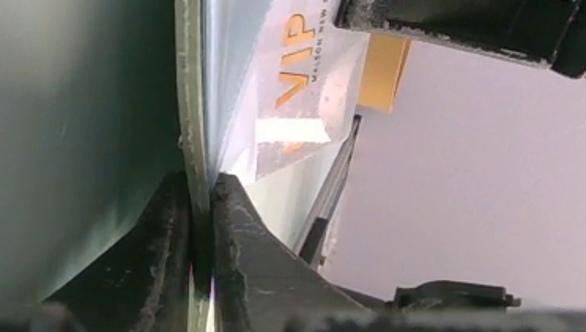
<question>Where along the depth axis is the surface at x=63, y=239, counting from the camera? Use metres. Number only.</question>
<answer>0.121</answer>
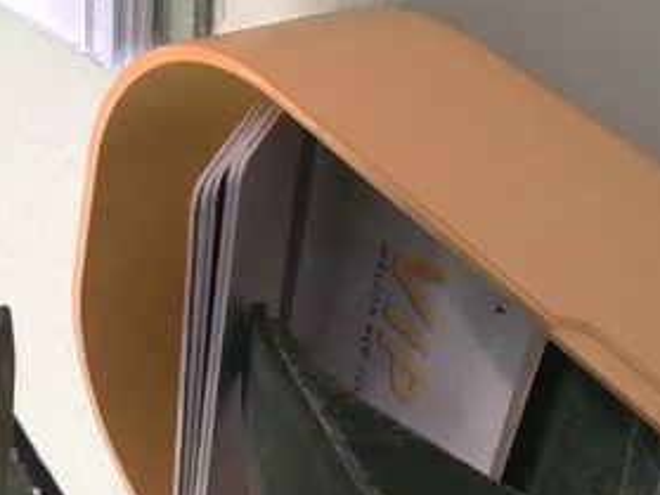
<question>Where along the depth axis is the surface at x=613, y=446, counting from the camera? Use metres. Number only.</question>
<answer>0.144</answer>
